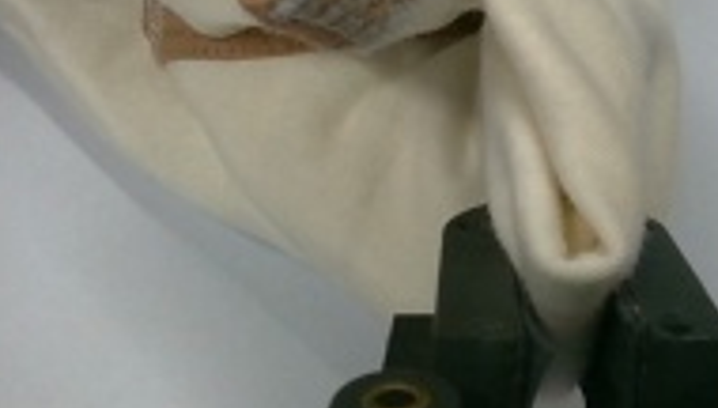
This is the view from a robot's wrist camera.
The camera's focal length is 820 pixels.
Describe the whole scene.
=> A piece of cream fabric with a brown-edged, patterned part at the top stretches across the view. Dark gripper jaws pinch a fold of it at the lower right. The background is a plain, pale grey surface.
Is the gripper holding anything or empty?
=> The gripper is holding a fold of cream fabric between its jaws.
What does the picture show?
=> A dark gripper pinches a piece of soft cream fabric above a pale surface.
I'm wondering how far the point at (663,338) is from the cloth at (304,153). (in centimetres)
=> 6.7
Estimate depth: the point at (515,251). (in centimetres)
=> 9.0
Compare the depth of the cloth at (304,153) and the point at (187,221). Which is farther?
=> point at (187,221)
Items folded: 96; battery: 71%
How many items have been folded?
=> 96 items
